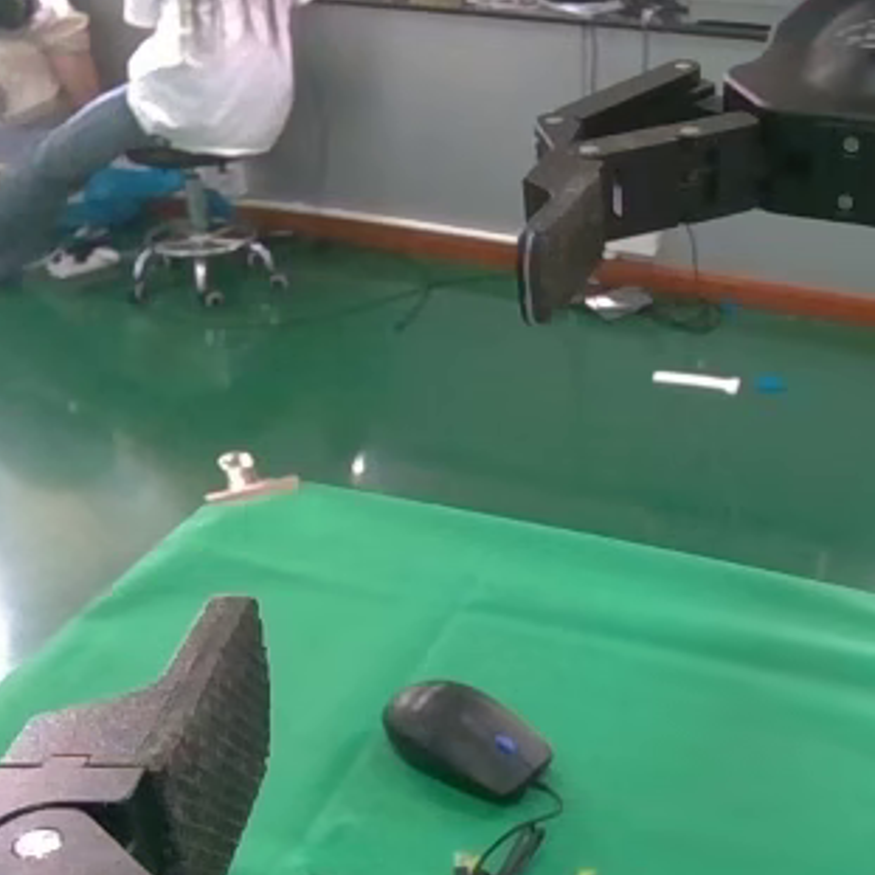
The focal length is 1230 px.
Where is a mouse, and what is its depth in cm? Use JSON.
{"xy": [462, 735], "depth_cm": 70.3}
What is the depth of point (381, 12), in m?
3.74
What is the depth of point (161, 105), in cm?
305.3
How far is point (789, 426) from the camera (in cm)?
309.1
